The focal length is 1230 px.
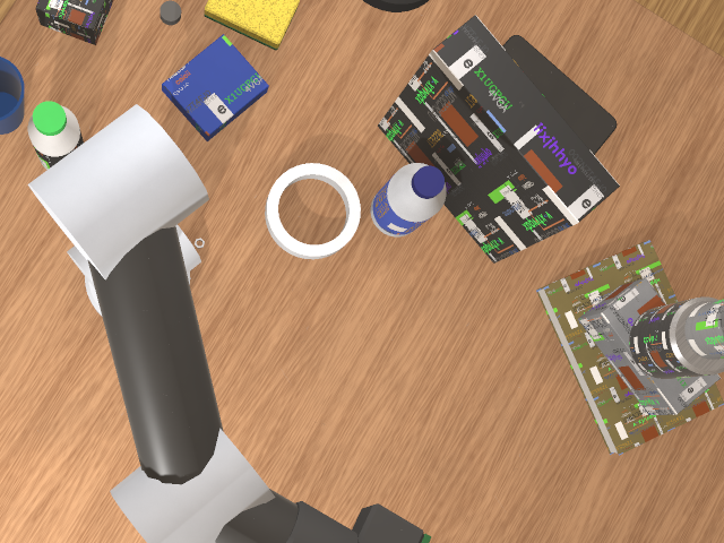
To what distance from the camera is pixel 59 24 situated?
4.178 ft

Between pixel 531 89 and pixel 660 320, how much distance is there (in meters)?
0.269

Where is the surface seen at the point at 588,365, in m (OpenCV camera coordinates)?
(0.245, 0.102, 1.322)

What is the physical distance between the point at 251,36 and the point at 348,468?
47.5 cm

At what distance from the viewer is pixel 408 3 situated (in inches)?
52.63

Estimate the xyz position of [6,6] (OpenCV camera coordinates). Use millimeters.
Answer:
(-593, -442, 2043)

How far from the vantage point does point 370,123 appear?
1344mm

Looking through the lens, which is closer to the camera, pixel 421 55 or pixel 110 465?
pixel 110 465

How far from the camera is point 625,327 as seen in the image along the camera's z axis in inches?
49.39

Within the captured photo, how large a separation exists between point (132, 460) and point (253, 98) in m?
0.399

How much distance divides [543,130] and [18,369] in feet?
1.916

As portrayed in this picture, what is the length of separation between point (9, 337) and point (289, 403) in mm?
295

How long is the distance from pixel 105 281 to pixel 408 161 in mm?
587

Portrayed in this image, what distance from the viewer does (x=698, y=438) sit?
1360mm

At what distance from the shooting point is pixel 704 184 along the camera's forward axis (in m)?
1.399

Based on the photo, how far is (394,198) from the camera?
1213mm

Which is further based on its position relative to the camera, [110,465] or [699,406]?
[699,406]

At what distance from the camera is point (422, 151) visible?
1279mm

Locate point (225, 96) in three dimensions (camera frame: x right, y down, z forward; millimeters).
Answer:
(-144, -184, 1293)

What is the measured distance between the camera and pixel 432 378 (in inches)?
51.99
